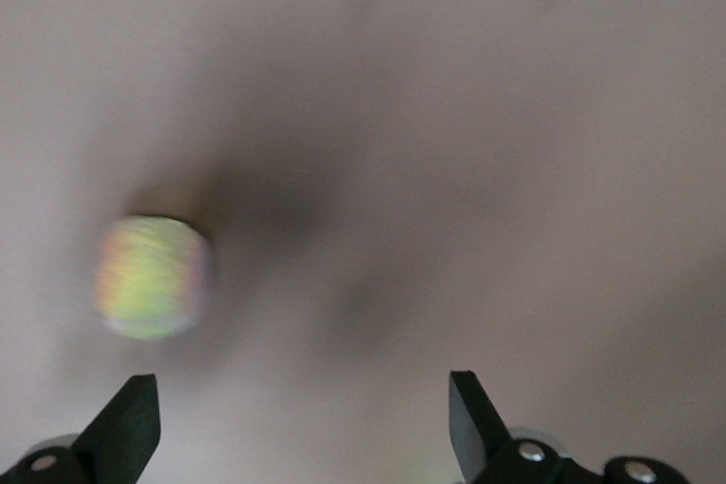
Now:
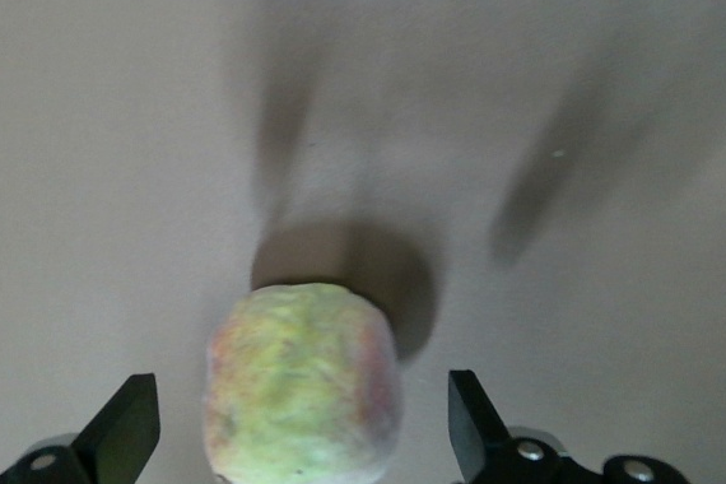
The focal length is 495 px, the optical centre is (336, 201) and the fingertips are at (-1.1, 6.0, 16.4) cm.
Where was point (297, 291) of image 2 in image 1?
[155, 228]
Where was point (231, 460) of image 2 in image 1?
[107, 305]
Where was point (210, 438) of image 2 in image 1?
[97, 292]
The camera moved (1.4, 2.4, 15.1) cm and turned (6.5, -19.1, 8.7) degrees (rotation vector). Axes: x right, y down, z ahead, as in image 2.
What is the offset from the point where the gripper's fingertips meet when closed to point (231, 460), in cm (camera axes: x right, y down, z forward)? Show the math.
Match in image 1: (107, 305)
Lens distortion: small
Corrected for the turn = (107, 305) rotated by (-6.5, 19.1, -8.7) degrees = (303, 374)
Shift in y = 374 - 460 = -86 px
Pixels from centre = 374 - 201 = 173 px
Depth = (focal length * move down - pixels from centre * move ahead) / shift = (495 * 2.4 - 173 * 15.1) / (-86) = (1188 - 2612.3) / (-86) = -1424.3 / (-86) = 16.6 cm
Right of the camera = (x - centre x) * depth / focal length = (231 - 336) * 16.6 / 495 = -3.5 cm
Down from the camera = (y - centre y) * depth / focal length = (460 - 201) * 16.6 / 495 = 8.7 cm
From the fingertips = (right, down, depth) - fingertips = (-3.5, 8.7, 16.6) - (-1.1, 6.0, 16.4) = (-2.4, 2.7, 0.2) cm
Between the fingers? no
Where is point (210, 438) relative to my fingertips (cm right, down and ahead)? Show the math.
Match in image 1: (97, 292)
Lens distortion: small
Corrected for the turn = (97, 292) rotated by (-6.5, 19.1, -8.7) degrees = (293, 362)
Shift in x = 293 - 210 = 83 px
Pixels from centre = 293 - 336 = -43 px
Depth = (focal length * move right - pixels from centre * move ahead) / shift = (495 * 1.4 - (-43) * 15.1) / 83 = (693 - (-649.3)) / 83 = 1342.3 / 83 = 16.2 cm
Right of the camera = (x - centre x) * depth / focal length = (210 - 336) * 16.2 / 495 = -4.1 cm
Down from the camera = (y - centre y) * depth / focal length = (438 - 201) * 16.2 / 495 = 7.8 cm
From the fingertips = (right, down, depth) - fingertips = (-4.1, 7.8, 16.2) - (-1.1, 6.0, 16.4) = (-3.0, 1.8, -0.2) cm
Between the fingers? maybe
